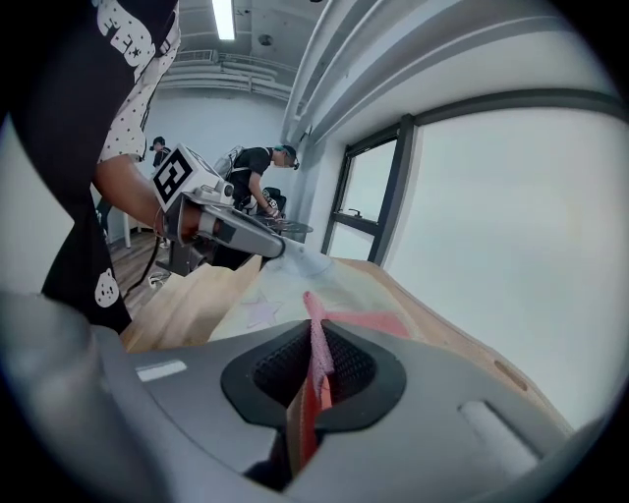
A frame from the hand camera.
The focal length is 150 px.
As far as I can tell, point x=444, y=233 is 64.7 cm from the camera.
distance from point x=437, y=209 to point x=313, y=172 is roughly 159.0 cm
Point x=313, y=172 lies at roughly 186.3 cm from the camera.
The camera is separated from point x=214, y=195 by 15.3 cm.
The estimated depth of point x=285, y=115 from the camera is 139.8 cm.
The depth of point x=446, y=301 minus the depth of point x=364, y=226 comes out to -64.3 cm.
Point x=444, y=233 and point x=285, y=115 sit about 196.8 cm from each other.
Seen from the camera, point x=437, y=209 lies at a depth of 68.9 cm.
